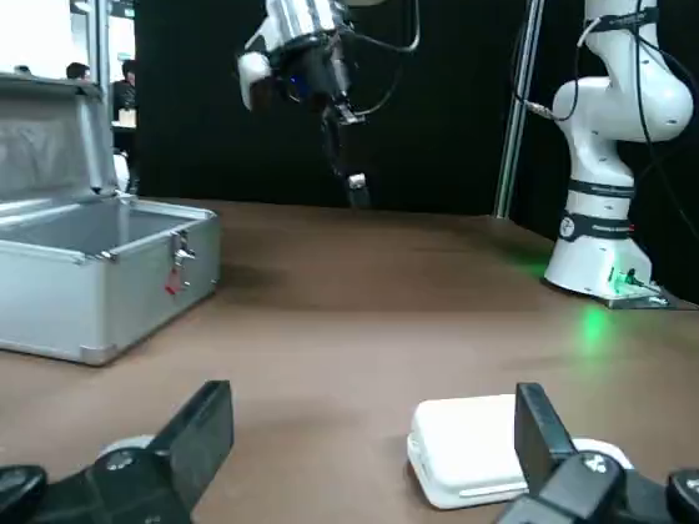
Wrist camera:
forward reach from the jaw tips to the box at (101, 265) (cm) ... 30.0
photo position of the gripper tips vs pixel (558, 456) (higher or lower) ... higher
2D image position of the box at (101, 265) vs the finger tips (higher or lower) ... higher
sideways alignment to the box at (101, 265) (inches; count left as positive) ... 11.2
